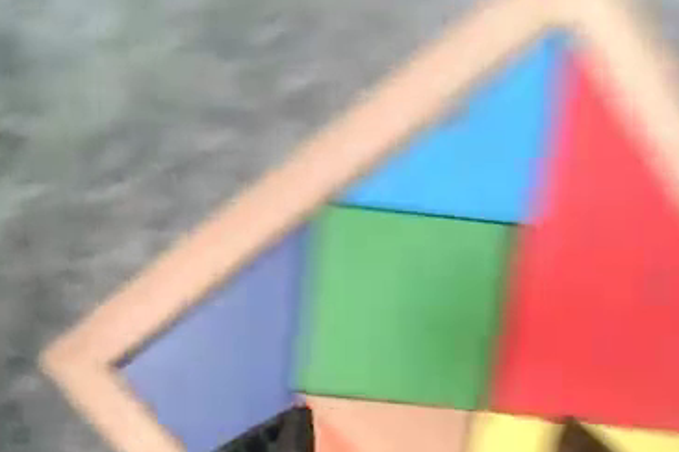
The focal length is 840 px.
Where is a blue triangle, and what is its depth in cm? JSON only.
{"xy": [470, 167], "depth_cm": 15.5}
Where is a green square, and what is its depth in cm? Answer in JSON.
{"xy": [405, 288], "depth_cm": 15.8}
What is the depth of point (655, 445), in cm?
16.2
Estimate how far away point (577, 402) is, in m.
0.161
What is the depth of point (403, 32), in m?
0.155
